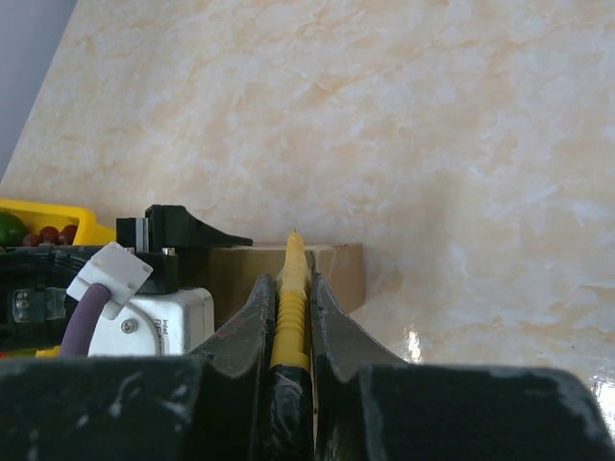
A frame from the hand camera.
Of the two, the point at (x=282, y=234) and the point at (x=257, y=380), which one is farther back?
Answer:
the point at (x=282, y=234)
Of the two, the point at (x=67, y=131) and the point at (x=195, y=190), which one is farther back?
Answer:
the point at (x=67, y=131)
Of the two, the point at (x=225, y=222) and the point at (x=162, y=324), which one is farther back?
Answer:
the point at (x=225, y=222)
Depth of the point at (x=451, y=37) from the viewer? (in mm)
Answer:
336 mm
Between the point at (x=67, y=131) and the point at (x=225, y=222), what's the distance? (in mm)
Answer:
371 mm
